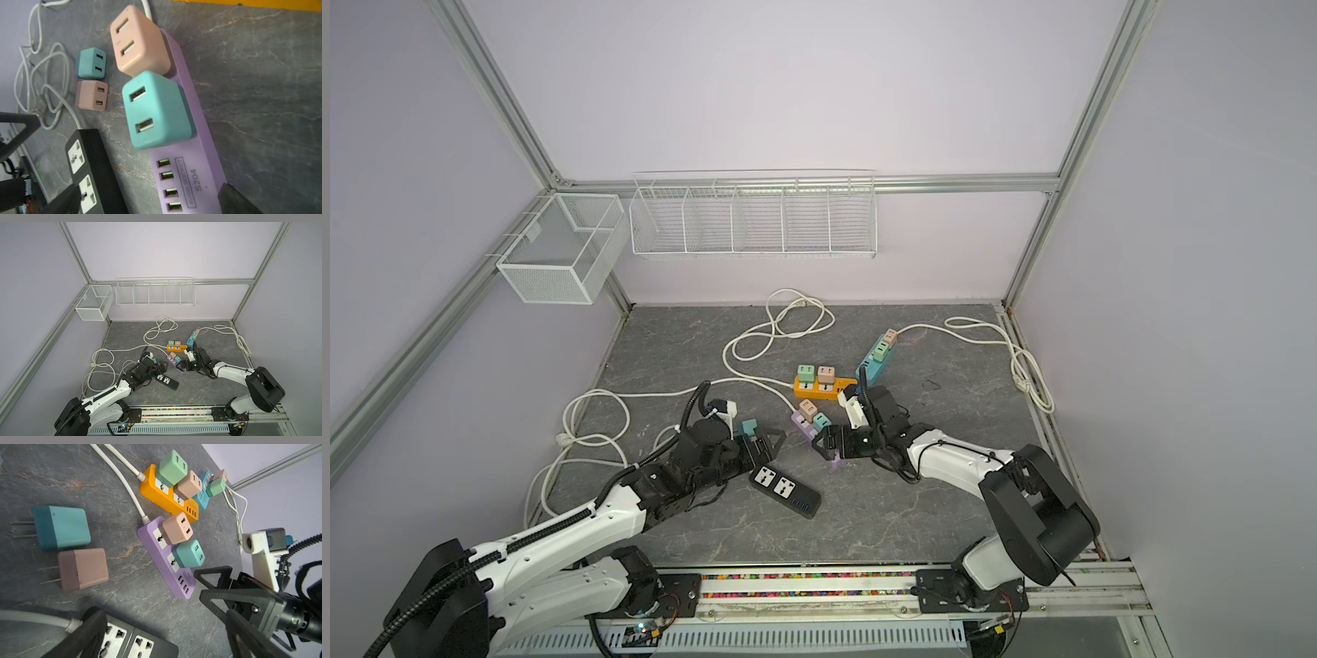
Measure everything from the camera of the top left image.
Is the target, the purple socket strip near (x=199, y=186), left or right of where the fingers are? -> Relative to my fingers, the purple socket strip near (x=199, y=186) is on my right.
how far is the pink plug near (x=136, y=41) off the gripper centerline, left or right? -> In the left-right direction, the pink plug near (x=136, y=41) is displaced from the claw by 0.6 cm left.
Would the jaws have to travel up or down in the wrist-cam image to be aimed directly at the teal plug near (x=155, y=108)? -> In my own camera frame, to point at the teal plug near (x=155, y=108) I have to go up.
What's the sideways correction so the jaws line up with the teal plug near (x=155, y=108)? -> Laterally, the teal plug near (x=155, y=108) lies away from the gripper tips by 0.5 cm right.
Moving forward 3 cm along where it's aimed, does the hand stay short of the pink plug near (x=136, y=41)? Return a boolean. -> true
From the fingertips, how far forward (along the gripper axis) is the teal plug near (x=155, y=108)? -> The remaining forward travel before the fingers are even with the teal plug near (x=155, y=108) is 1.2 cm.
